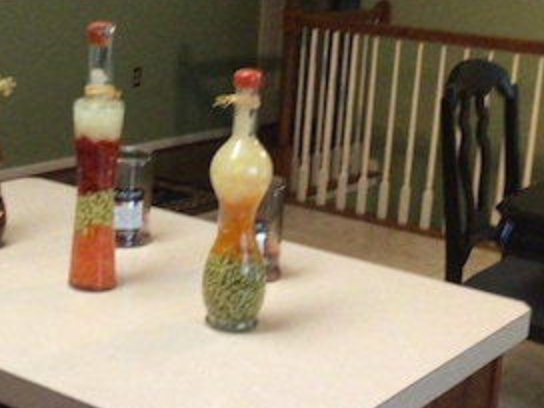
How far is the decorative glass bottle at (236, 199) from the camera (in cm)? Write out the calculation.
Endpoints: (245, 68), (232, 333)
Physical span ≈ 31.1 cm
Span in pixels = √((245 - 232)² + (333 - 68)²) = 265 px
Focal length ≈ 1060 px
Depth = focal length × physical span / span in pixels = 1060 × 31.1 / 265 = 124.4 cm
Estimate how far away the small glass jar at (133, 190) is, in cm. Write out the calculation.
Endpoints: (136, 147), (129, 247)
Physical span ≈ 15.4 cm
Span in pixels = √((136 - 129)² + (247 - 147)²) = 100 px
Depth = focal length × physical span / span in pixels = 1060 × 15.4 / 100 = 163.2 cm
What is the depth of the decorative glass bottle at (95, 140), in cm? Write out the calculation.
Endpoints: (100, 21), (92, 291)
Physical span ≈ 34.5 cm
Span in pixels = √((100 - 92)² + (291 - 21)²) = 270 px
Depth = focal length × physical span / span in pixels = 1060 × 34.5 / 270 = 135.4 cm
